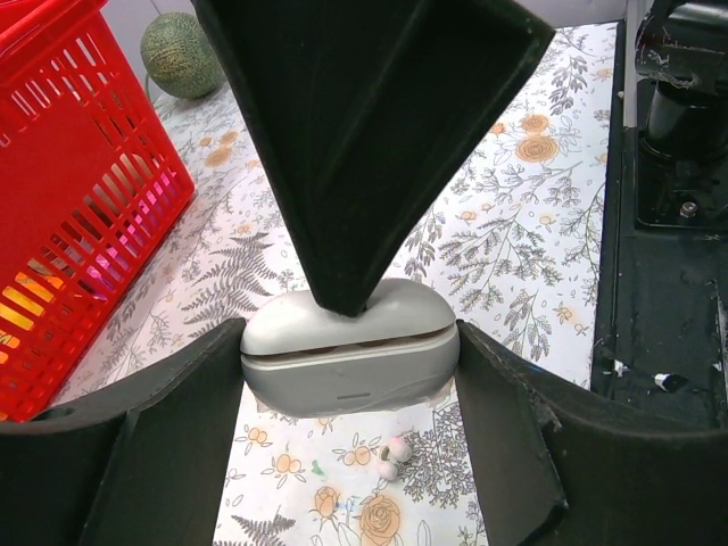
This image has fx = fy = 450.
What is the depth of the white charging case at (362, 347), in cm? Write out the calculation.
True span ≈ 6.3 cm
Endpoints: (243, 364), (457, 334)
Span in the image = √((457 − 243)² + (364 − 334)²) = 216 px
Distance = focal length × true span ÷ span in the image = 450 × 6.3 ÷ 216 = 13.1 cm
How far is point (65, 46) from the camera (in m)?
0.373
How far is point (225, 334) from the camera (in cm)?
12.7
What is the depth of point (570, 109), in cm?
46.5
